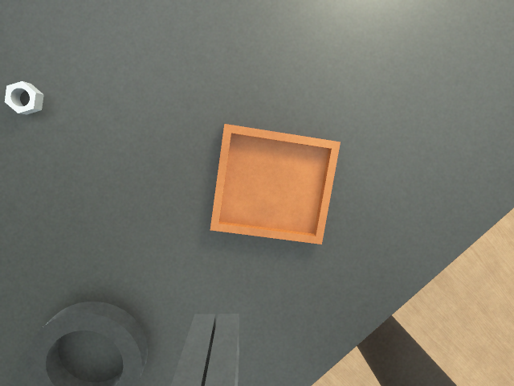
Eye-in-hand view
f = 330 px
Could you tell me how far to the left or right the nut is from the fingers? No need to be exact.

left by 208 millimetres

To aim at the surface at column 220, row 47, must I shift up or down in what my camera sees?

up

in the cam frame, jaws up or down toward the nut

up

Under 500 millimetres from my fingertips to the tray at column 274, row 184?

yes

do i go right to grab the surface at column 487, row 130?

yes

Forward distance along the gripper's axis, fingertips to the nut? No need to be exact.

about 226 millimetres

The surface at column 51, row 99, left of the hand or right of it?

left

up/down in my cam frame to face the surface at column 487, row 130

up

